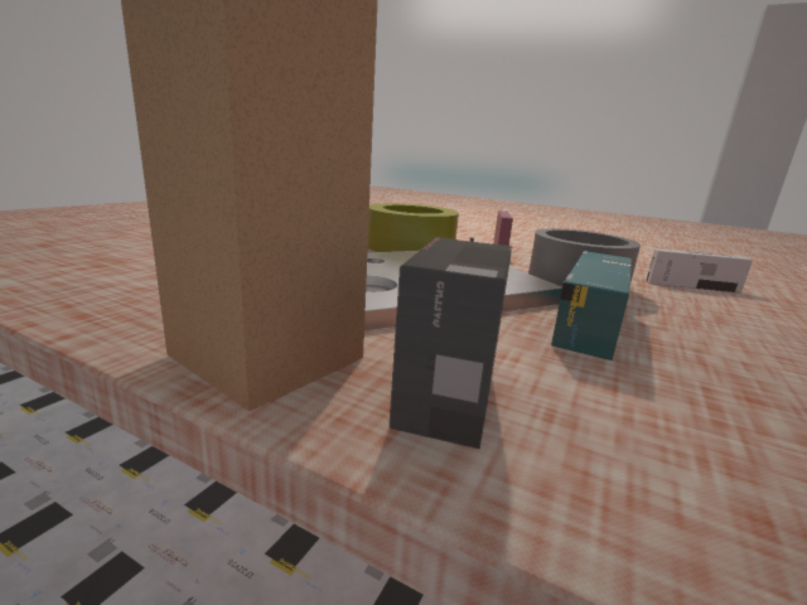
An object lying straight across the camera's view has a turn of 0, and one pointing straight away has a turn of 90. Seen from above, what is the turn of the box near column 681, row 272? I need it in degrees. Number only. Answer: 10
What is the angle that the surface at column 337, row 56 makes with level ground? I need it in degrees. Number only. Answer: 90
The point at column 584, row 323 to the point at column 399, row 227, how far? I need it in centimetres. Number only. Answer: 26.3
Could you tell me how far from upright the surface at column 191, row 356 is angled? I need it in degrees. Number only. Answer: 0
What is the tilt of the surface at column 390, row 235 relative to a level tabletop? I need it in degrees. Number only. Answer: 90
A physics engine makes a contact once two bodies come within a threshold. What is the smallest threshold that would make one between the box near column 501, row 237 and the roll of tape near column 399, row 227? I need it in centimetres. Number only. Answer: 5.0
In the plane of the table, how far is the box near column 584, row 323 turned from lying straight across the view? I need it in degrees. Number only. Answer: 62
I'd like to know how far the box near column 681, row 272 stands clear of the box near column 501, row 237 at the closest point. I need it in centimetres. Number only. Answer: 14.9
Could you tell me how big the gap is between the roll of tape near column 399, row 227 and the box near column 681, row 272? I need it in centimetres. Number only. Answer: 21.4
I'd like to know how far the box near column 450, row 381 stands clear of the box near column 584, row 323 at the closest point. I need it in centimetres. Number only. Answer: 6.7
